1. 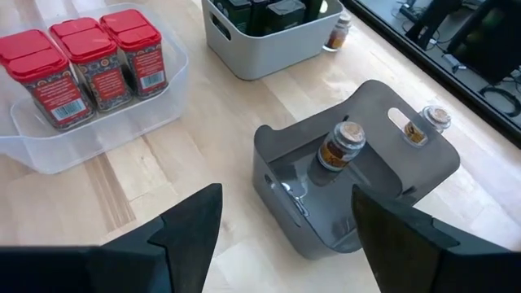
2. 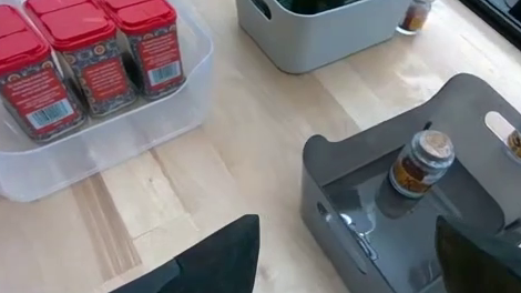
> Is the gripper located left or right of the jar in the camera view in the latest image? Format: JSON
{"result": "left"}
